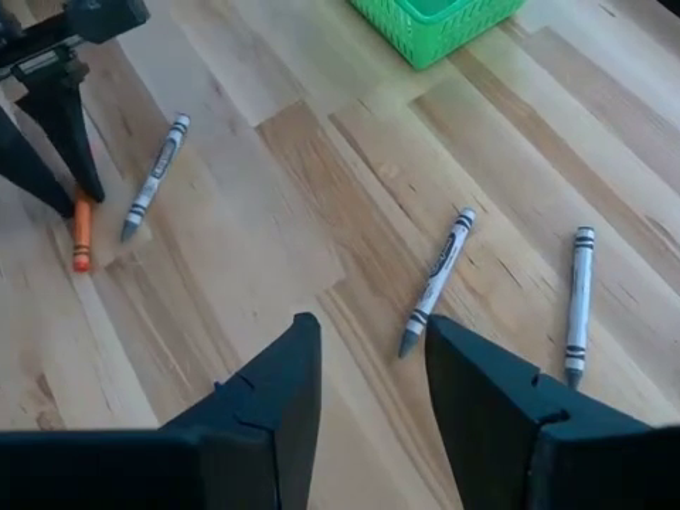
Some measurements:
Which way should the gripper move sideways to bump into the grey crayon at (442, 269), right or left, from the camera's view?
right
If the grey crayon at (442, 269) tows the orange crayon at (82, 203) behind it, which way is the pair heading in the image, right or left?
right
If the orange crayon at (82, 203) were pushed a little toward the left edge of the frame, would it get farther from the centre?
yes
